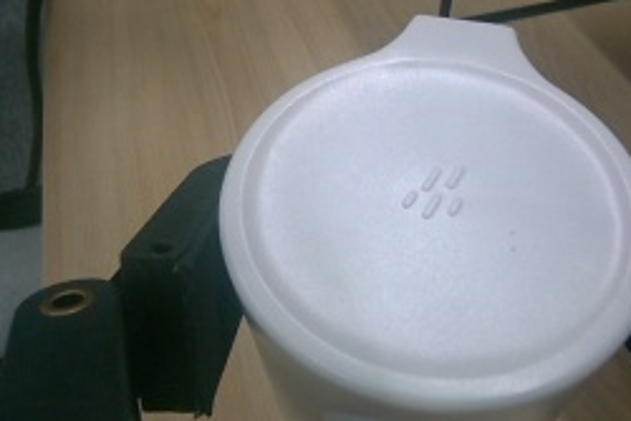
<question>What's the actual width across the white lid?</question>
<answer>approximately 60 mm</answer>
<question>Work out how far the white lid is from the camera's viewpoint.</question>
<answer>approximately 78 mm</answer>
